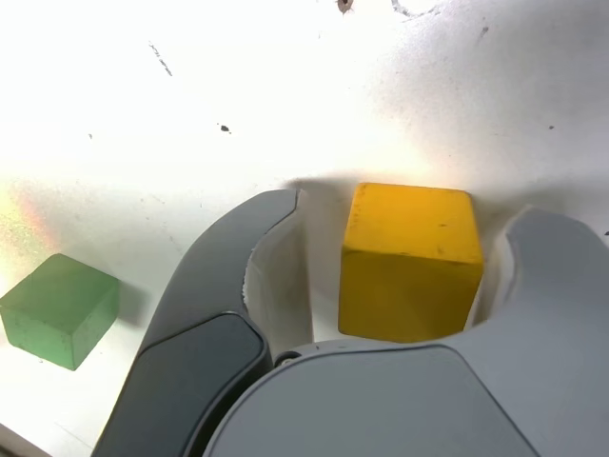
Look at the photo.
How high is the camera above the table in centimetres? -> 12.4 cm.
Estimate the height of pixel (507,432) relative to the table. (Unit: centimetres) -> 9.5 cm.
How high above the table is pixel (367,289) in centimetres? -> 4.5 cm.
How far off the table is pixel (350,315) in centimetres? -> 4.6 cm.
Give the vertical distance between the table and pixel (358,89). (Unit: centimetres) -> 0.0 cm.
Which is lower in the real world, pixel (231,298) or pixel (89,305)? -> Pixel (89,305).
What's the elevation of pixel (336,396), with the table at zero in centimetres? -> 9.4 cm.
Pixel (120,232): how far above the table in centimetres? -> 0.0 cm.
